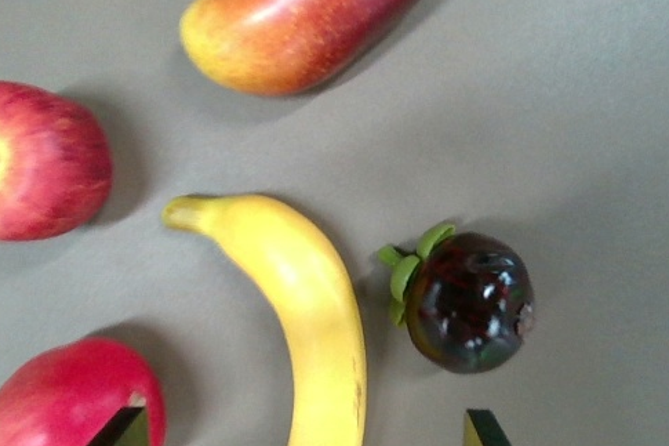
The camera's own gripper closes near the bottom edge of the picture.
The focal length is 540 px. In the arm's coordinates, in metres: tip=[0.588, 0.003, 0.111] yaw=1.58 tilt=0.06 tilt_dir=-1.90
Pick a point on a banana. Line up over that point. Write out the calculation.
Banana: pixel (302, 354)
Spot straight below the gripper: (326, 362)
Offset right in the picture ≈ -0.011 m
Offset up in the picture ≈ 0.003 m
Picture right, in the arm's axes = (cos(yaw), sin(yaw)) = (cos(1.58), sin(1.58)) = (-0.009, 1.000)
Picture up, in the arm's axes = (-sin(yaw), cos(yaw)) = (-1.000, -0.009)
Move = offset right * picture right + offset up * picture up = -0.011 * (-0.009, 1.000) + 0.003 * (-1.000, -0.009) = (-0.003, -0.011) m
Target = tip + move = (0.588, 0.003) + (-0.003, -0.011) = (0.585, -0.008) m
Distance to move = sqrt((-0.003)^2 + (-0.011)^2) = 0.011 m
Lined up before moving (within 0.02 m)? 0.011 < 0.02, so yes
